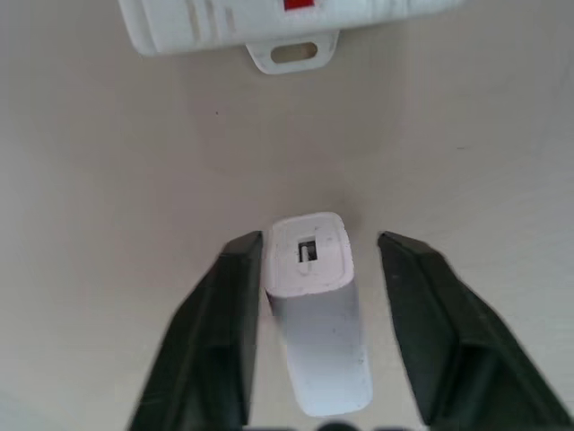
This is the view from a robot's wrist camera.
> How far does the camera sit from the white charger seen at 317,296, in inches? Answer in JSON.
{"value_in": 3.4}
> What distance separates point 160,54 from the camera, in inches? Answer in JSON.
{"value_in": 2.7}
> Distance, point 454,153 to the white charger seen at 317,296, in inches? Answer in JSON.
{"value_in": 2.4}
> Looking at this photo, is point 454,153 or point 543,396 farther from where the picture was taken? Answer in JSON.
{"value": "point 454,153"}
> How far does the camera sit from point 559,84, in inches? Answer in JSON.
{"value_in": 3.9}
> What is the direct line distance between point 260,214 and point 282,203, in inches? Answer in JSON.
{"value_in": 0.3}
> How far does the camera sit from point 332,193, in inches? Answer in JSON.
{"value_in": 4.4}
